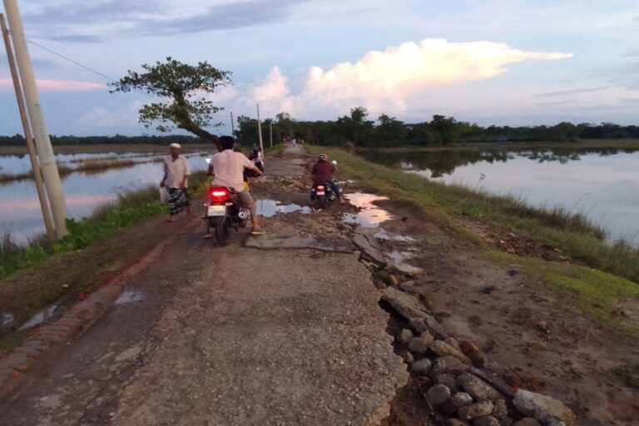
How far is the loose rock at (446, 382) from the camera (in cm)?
321.2
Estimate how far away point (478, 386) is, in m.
3.082
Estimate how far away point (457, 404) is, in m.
2.977
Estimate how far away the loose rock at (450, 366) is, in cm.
337.7
